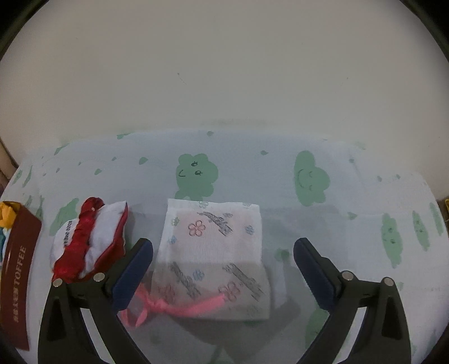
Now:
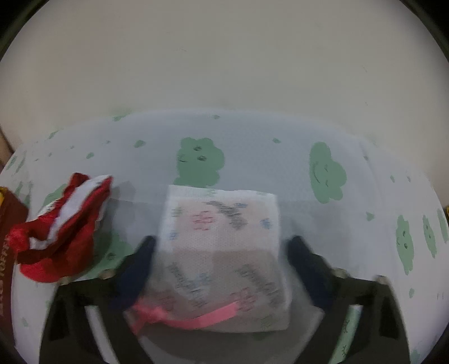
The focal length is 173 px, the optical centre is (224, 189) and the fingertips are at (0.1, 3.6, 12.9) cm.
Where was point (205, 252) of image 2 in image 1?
[199, 254]
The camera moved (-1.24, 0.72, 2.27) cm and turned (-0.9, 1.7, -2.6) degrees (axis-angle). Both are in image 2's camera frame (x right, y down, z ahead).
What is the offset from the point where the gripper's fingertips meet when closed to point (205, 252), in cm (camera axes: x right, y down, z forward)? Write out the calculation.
Same point in image 1: (199, 254)
Lens distortion: small
With the camera's turn undone = (199, 254) rotated by (0.9, -1.7, 2.6) degrees = (191, 250)
Parallax in x = 191 - 205 = -14 px
Pixels from centre = 191 - 224 = -33 px
Depth = (focal length * move right - pixels from centre * move ahead) / parallax = (173 * (-1.24) - (-33) * 2.27) / (-14) = (-214.52 - (-74.91)) / (-14) = -139.61 / (-14) = 10.0 cm
Right of the camera ~ -1.1 cm
Down from the camera ~ 3.8 cm
Offset = (right, down, depth) - fingertips = (-1.1, 3.8, 10.0) - (0.1, 3.6, 12.9) = (-1.2, 0.2, -2.9) cm
Is that point where the fingertips would close? maybe
